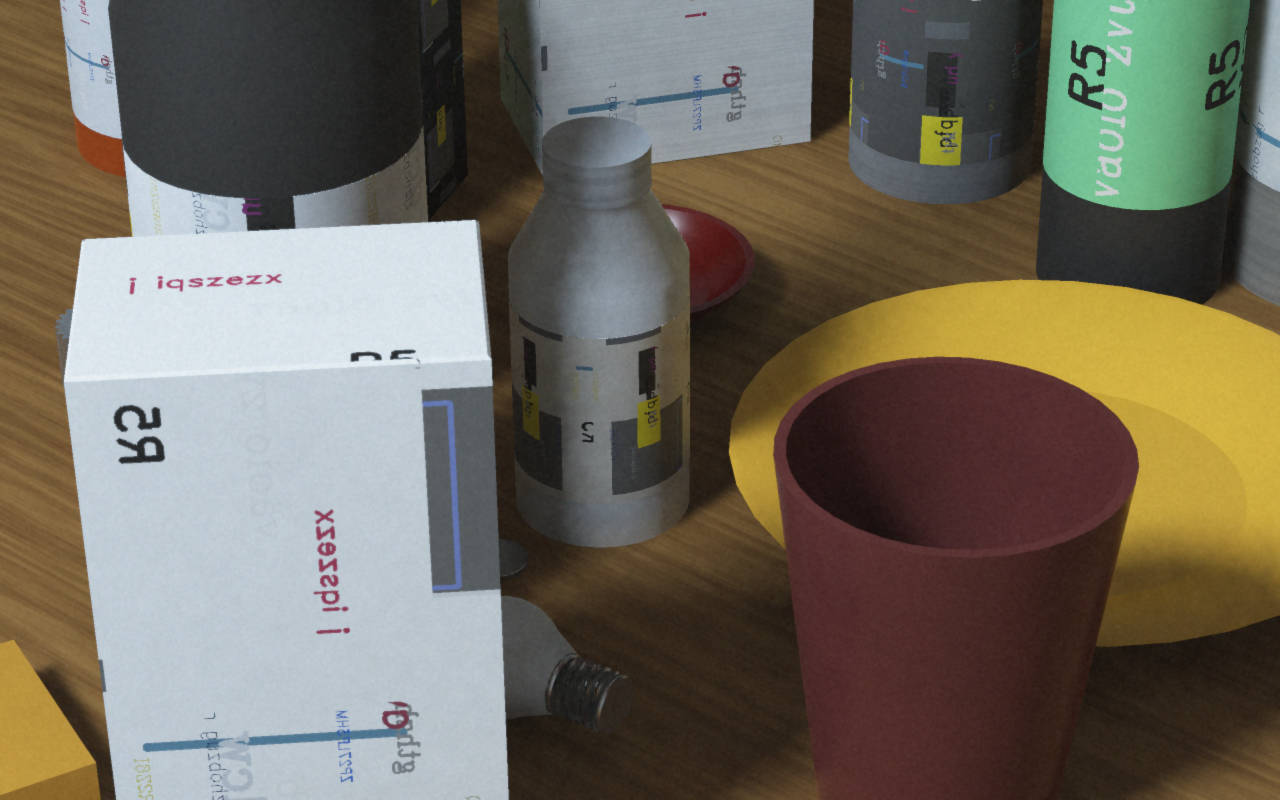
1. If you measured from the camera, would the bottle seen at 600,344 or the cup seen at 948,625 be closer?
cup
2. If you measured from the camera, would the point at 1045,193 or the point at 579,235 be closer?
point at 579,235
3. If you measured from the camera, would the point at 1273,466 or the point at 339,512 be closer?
point at 339,512
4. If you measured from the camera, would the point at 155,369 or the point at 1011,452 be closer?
point at 155,369
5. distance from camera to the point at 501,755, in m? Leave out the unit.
0.724
